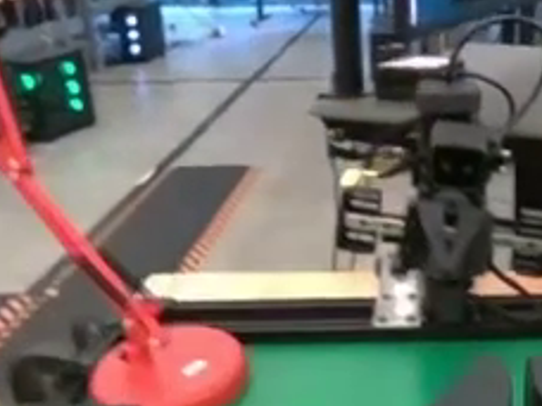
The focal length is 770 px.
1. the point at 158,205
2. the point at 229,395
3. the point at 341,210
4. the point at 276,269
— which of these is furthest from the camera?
the point at 158,205

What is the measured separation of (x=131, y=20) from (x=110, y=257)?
3.69 metres

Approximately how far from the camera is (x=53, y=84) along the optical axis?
5145 mm

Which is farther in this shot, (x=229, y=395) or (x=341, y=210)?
(x=229, y=395)

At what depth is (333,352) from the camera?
2.680ft

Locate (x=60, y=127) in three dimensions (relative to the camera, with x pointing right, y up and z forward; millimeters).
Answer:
(-1245, 455, 5183)

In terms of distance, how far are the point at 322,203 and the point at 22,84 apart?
2.25m

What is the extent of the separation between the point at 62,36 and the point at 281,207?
2.81m

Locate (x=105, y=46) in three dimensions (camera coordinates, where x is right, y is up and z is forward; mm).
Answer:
(-1227, 1207, 6525)

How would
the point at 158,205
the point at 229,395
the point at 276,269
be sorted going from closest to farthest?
the point at 229,395 < the point at 276,269 < the point at 158,205

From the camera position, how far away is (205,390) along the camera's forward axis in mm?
737

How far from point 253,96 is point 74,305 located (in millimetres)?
3005

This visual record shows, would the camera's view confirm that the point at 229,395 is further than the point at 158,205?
No

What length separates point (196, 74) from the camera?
6.25 meters

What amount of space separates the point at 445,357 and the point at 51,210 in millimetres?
411

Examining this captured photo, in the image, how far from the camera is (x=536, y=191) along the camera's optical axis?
3.490 ft

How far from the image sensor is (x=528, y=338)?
0.79 meters

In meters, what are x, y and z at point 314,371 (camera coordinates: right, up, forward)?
(0.046, -0.172, 0.787)

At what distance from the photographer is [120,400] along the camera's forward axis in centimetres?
73.8

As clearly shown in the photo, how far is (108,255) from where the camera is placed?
3.19 metres

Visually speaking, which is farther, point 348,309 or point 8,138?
point 348,309

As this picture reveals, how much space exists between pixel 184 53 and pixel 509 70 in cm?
550.9

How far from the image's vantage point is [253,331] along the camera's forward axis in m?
0.86
